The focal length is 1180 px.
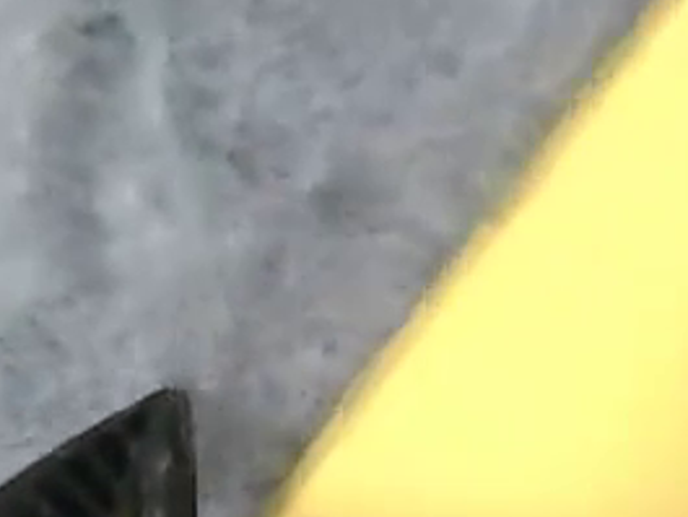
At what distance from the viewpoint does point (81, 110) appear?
0.341ft

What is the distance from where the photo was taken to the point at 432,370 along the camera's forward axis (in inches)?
4.33

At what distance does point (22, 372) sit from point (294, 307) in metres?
0.029

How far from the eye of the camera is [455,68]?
101 millimetres

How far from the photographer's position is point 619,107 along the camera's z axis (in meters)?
0.097

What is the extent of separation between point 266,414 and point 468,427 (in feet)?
0.068

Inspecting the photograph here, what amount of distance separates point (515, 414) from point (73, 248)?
1.74 inches

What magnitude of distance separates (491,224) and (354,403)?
2.3 centimetres

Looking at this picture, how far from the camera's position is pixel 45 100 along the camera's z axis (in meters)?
0.103

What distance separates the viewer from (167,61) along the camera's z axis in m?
0.102

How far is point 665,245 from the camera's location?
103 mm

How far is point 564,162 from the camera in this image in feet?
0.327

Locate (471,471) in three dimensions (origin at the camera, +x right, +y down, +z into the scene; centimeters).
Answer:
(1.2, 2.0, 11.5)

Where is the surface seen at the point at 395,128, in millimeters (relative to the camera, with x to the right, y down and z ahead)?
(5, -11, 104)

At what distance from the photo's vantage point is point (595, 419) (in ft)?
0.366

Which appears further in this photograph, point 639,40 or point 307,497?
point 307,497

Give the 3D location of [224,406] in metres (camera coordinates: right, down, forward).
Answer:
(-0.012, 0.015, 0.119)

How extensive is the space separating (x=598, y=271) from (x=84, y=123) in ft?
0.155
